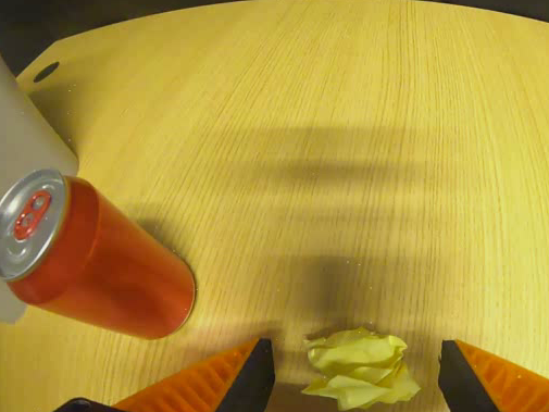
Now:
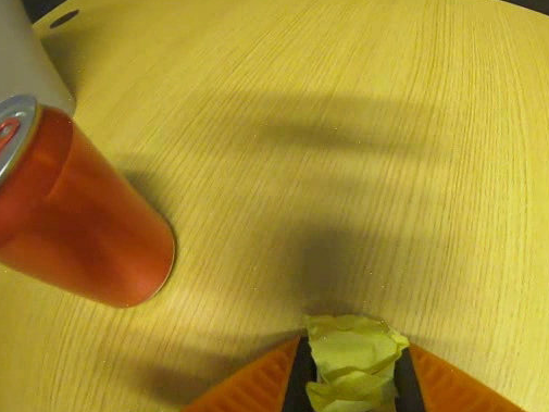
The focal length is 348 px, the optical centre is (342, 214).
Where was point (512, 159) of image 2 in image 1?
[482, 163]
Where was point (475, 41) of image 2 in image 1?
[438, 54]
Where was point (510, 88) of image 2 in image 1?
[474, 95]
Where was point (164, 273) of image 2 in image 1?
[189, 305]
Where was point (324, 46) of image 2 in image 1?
[298, 79]
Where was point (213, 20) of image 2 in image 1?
[192, 63]
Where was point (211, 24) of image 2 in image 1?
[191, 68]
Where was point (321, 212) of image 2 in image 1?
[317, 234]
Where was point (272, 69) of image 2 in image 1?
[254, 107]
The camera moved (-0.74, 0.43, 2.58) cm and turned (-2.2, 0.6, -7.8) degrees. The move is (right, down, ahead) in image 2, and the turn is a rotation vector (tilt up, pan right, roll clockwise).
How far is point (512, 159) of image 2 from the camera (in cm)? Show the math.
Match in image 1: (482, 163)
Lens distortion: too large to triangulate
Estimated depth ~ 19.5 cm
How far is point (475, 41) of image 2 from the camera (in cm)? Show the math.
Match in image 1: (438, 54)
Lens distortion: too large to triangulate
Estimated depth ~ 25.9 cm
